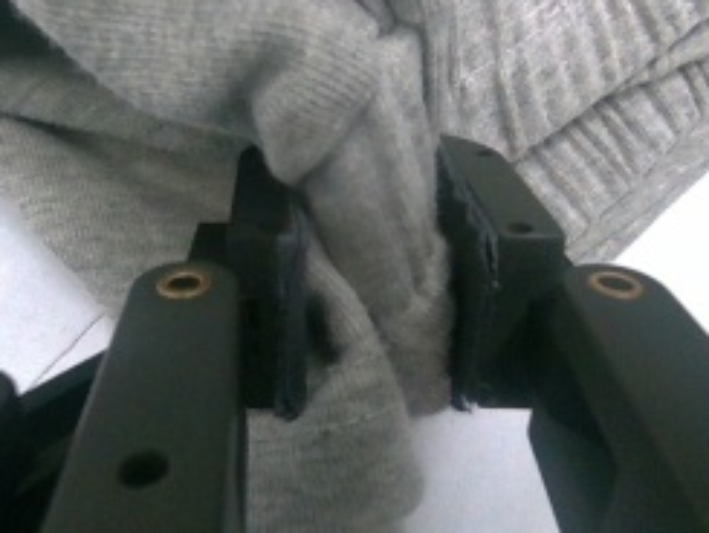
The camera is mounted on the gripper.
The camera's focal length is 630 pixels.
- What's the z-distance of the spot at pixel (x=177, y=296) from the camera? I need it in meters. No need to be exact.
- Roughly 0.07 meters
- Along the viewing direction, how far away is the spot at pixel (x=102, y=79)? I need it in meters. No need to be exact.
- Roughly 0.07 meters
- How far from the camera would you say the spot at pixel (x=259, y=294) is? I need it in meters. No need to be exact.
- Roughly 0.07 meters
- Figure out whether the spot at pixel (x=455, y=438) or the spot at pixel (x=215, y=1) is nearer the camera.
- The spot at pixel (x=215, y=1)
- What's the straight distance from the spot at pixel (x=360, y=389) over to the spot at pixel (x=177, y=296)? I need it in meters. No need to be exact.
- Roughly 0.03 meters
- What's the distance to the spot at pixel (x=360, y=389) from the camera position? I need it in meters. No need to be exact.
- Roughly 0.08 meters
- How much is the distance from the spot at pixel (x=102, y=79) to the spot at pixel (x=455, y=438)? I need it in meters. No need to be exact.
- Roughly 0.08 meters
- From this vantage point, how far off is the spot at pixel (x=655, y=386)? I need it in meters. No need to be exact.
- Roughly 0.06 meters
